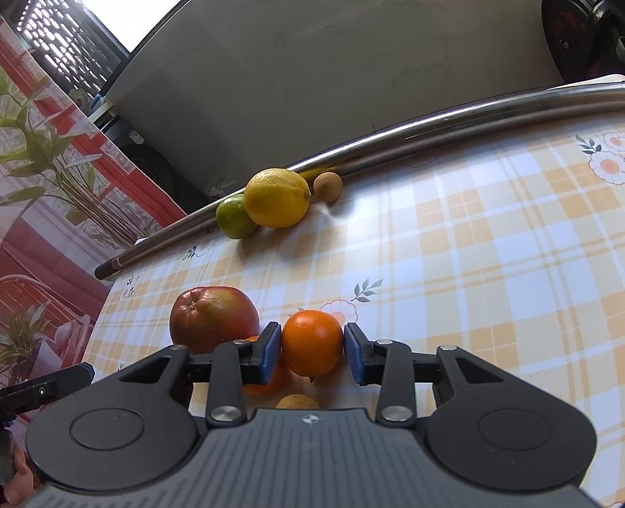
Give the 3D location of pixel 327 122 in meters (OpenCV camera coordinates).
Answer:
(0.077, -0.628, 1.246)

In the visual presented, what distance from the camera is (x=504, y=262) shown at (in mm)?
143

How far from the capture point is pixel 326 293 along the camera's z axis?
8.08 inches

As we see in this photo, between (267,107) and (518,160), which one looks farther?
(267,107)

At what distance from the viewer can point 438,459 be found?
4.0 centimetres

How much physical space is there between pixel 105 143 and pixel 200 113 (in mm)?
646

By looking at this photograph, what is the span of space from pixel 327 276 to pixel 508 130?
0.203 meters

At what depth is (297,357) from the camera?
0.433 ft

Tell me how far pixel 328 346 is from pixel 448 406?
3.18 inches

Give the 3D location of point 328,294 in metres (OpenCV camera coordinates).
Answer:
(0.013, 0.026, 0.203)

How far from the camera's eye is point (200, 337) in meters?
0.178

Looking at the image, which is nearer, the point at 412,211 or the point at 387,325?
the point at 387,325

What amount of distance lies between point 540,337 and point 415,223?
11.7 cm

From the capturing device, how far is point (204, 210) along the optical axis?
13.99 inches

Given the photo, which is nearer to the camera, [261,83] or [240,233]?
[240,233]

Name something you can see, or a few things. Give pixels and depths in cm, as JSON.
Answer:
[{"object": "long metal pole", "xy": [469, 121], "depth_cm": 20.2}, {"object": "small brown fruit", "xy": [328, 186], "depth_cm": 25.0}, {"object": "yellowish fruit", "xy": [297, 401], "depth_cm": 13.7}, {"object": "red apple", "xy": [213, 316], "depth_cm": 18.0}, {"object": "lemon", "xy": [276, 197], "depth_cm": 24.2}]

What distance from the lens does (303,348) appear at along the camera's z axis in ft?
0.429

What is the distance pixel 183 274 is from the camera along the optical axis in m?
0.340
